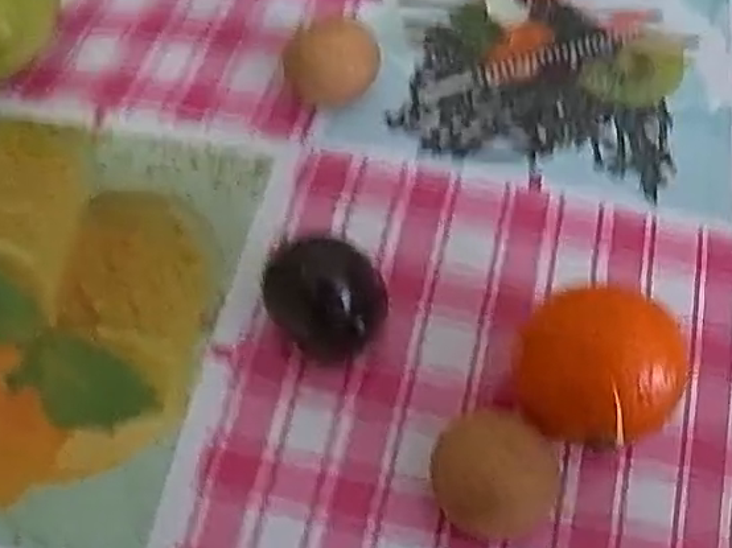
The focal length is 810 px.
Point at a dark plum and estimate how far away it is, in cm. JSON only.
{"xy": [323, 299], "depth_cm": 16.4}
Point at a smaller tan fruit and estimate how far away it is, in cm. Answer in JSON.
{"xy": [329, 61], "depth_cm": 19.4}
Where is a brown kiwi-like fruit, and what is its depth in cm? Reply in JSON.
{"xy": [494, 473], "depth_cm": 15.3}
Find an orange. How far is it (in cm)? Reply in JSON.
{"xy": [600, 363], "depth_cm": 15.4}
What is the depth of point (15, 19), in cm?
18.5
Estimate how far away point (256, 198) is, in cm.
19.7
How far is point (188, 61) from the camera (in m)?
0.213
